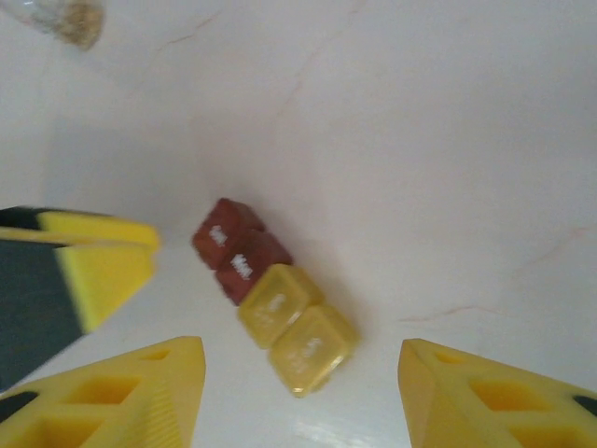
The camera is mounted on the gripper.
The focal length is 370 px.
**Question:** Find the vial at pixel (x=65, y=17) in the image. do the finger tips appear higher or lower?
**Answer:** Lower

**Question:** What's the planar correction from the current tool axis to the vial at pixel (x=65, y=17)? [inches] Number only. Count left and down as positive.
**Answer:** [8.8, -3.6]

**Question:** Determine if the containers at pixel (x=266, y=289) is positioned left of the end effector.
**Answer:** Yes

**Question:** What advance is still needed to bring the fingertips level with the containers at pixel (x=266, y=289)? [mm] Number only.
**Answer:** 87

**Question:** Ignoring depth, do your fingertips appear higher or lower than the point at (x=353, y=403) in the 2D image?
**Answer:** Higher

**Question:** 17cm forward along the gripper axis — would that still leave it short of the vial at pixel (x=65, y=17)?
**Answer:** Yes

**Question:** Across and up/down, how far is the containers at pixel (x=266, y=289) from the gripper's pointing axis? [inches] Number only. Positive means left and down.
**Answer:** [0.7, 1.7]

